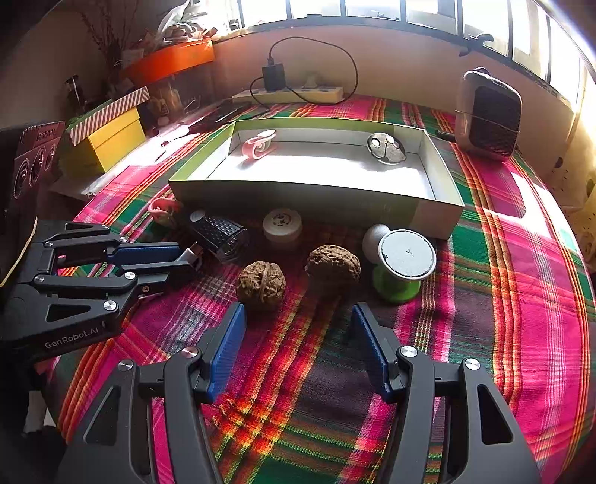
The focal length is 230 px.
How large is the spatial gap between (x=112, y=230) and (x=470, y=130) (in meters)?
0.49

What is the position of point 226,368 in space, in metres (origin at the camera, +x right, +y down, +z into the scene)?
(-0.028, 0.048, 0.081)

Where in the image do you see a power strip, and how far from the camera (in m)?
[291,97], 0.418 m

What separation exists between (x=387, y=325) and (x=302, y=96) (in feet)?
1.54

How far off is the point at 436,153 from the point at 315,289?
17.9 cm

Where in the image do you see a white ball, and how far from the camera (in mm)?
(374, 236), 133 mm

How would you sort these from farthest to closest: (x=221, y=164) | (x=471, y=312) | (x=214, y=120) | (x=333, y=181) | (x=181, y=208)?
(x=214, y=120) → (x=221, y=164) → (x=333, y=181) → (x=181, y=208) → (x=471, y=312)

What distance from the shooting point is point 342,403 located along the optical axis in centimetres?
9.5

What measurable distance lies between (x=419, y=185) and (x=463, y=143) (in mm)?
165

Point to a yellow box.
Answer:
[112,138]

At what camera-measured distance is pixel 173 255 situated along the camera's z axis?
0.15 metres

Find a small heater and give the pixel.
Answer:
[488, 115]

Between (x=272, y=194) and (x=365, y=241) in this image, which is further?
(x=272, y=194)

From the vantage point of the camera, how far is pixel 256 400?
100mm

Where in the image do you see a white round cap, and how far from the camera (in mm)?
[282,223], 154 mm

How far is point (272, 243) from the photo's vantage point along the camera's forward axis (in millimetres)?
154

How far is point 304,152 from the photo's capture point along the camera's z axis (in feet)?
0.82

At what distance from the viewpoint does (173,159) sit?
0.985ft

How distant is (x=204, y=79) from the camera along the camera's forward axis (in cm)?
49.0

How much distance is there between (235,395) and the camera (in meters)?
0.10

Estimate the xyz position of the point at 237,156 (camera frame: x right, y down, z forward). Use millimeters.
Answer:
(-73, -117, 262)

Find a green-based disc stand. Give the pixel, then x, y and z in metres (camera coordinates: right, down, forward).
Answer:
(406, 261), at (0.058, 0.006, 0.111)

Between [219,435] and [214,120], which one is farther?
[214,120]
